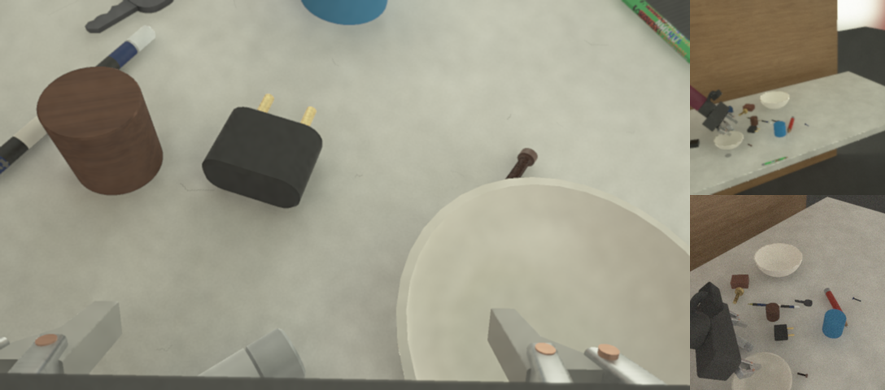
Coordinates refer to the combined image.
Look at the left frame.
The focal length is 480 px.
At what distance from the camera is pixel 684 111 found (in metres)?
0.242

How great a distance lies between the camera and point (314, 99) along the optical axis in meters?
0.221

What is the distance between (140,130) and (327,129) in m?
0.077

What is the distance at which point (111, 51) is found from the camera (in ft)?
0.732

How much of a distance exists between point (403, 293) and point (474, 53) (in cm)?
15.6

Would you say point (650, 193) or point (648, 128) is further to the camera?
point (648, 128)

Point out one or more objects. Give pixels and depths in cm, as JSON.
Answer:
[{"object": "key", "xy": [124, 11], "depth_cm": 23.3}, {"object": "pencil", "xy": [661, 27], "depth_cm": 26.9}, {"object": "pen", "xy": [34, 126], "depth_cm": 18.9}, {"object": "charger", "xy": [264, 155], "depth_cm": 17.8}, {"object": "bolt", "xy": [523, 163], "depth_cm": 20.6}, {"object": "bowl", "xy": [546, 273], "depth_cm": 18.0}]

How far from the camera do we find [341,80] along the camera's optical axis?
0.751 ft

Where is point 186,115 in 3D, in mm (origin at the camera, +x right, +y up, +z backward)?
(-68, 34, -208)

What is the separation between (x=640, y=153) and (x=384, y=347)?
0.155 m

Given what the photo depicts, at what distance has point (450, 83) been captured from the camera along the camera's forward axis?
0.235 metres

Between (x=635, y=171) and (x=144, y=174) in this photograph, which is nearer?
(x=144, y=174)

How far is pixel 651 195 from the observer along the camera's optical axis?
0.212 m

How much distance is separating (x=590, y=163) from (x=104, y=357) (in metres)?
0.209

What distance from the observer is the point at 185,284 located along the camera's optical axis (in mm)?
169

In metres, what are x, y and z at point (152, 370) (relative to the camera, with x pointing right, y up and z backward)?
(-0.062, -0.056, -0.153)

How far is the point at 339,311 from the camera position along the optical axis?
0.557 ft

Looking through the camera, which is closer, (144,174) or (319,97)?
(144,174)
